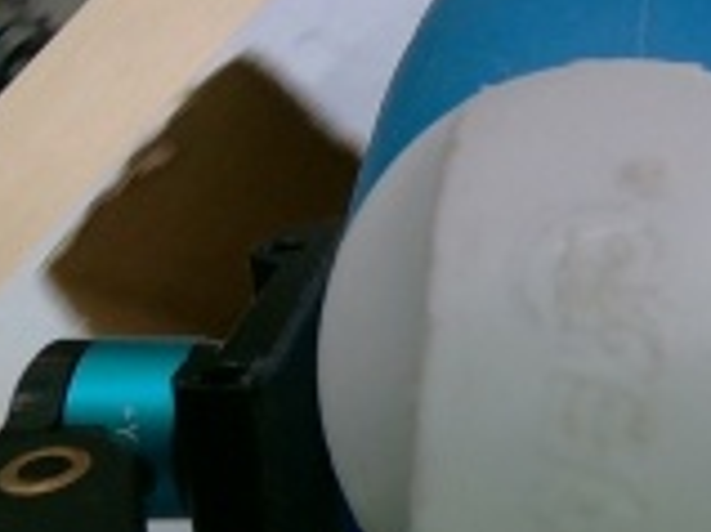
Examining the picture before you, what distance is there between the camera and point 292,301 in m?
0.09

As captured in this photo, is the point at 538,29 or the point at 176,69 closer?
the point at 538,29

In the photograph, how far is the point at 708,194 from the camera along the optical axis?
0.07 meters

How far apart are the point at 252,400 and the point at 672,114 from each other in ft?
0.13

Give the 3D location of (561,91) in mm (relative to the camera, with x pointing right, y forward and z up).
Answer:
(16, 73, 13)

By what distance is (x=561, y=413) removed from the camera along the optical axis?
6.5 centimetres

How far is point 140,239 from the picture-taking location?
352mm

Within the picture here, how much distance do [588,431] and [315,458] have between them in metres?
0.03

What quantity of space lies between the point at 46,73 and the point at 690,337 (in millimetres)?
542

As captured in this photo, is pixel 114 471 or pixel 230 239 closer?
pixel 114 471

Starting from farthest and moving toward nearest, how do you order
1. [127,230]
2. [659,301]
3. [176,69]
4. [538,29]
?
[176,69] → [127,230] → [538,29] → [659,301]

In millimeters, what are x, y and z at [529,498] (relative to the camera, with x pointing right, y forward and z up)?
(12, 66, -16)

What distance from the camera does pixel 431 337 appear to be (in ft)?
0.23

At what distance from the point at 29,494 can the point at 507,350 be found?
35 millimetres

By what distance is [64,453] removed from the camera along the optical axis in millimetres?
77

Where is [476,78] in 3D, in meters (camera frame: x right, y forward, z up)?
(0.011, 0.083, 0.016)

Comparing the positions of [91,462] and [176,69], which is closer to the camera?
[91,462]

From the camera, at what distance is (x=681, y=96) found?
0.07 meters

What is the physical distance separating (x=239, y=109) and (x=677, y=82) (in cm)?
27.2

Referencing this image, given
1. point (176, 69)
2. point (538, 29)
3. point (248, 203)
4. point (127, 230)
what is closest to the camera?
point (538, 29)

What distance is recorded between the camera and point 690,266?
2.50 inches

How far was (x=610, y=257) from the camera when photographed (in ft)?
0.21
